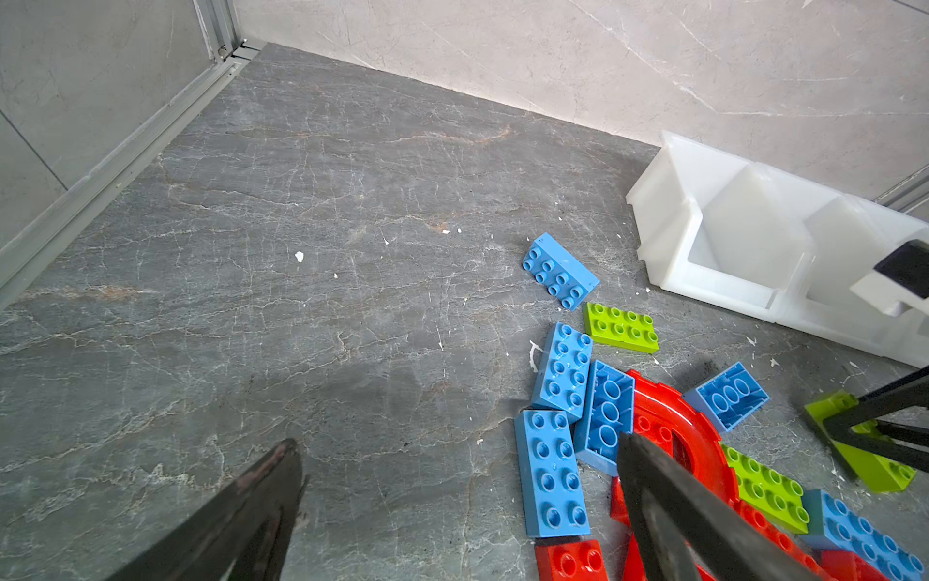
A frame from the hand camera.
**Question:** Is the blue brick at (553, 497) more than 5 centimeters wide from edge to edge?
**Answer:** nope

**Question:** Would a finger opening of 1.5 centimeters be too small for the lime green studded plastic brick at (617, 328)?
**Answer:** yep

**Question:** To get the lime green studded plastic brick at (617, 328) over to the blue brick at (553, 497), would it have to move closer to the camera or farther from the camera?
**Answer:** closer

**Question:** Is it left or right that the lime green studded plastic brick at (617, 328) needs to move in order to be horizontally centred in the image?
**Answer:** left

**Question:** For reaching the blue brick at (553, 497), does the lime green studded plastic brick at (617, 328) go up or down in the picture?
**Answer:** down

